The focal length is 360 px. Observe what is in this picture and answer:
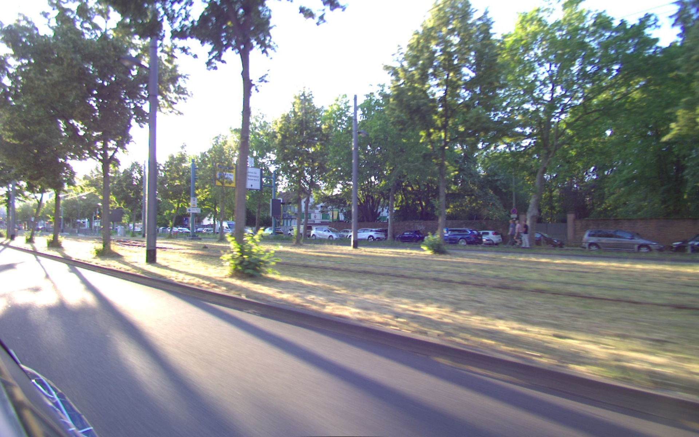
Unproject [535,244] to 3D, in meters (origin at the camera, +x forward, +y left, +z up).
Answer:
(25.86, -13.65, -1.85)

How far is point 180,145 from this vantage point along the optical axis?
36853mm

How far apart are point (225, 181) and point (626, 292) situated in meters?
33.4

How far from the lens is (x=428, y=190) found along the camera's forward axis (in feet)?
155

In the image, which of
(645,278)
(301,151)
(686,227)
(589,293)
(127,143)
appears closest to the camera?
(589,293)

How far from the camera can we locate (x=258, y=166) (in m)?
43.7

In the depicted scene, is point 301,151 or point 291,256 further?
point 301,151

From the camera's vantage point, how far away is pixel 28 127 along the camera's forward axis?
564 inches

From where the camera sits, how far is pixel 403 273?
1030cm

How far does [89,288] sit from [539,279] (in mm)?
10927

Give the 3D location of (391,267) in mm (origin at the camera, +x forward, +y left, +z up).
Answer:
(11885, -1545, -1605)

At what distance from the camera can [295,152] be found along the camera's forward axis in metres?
20.9

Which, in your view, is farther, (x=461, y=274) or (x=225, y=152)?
(x=225, y=152)

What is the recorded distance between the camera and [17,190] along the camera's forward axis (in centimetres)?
3456

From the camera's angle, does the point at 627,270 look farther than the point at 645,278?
Yes

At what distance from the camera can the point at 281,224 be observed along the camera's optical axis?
71153mm

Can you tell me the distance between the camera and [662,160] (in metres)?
30.7

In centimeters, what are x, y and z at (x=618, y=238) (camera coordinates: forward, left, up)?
(2355, -1778, -134)

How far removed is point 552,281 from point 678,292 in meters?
2.26

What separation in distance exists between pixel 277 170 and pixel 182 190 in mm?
12877

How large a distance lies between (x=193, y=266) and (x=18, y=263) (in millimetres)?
8151

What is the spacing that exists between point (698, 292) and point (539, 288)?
316 centimetres

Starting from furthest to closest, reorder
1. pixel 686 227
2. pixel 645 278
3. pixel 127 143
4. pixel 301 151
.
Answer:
pixel 686 227 → pixel 301 151 → pixel 127 143 → pixel 645 278
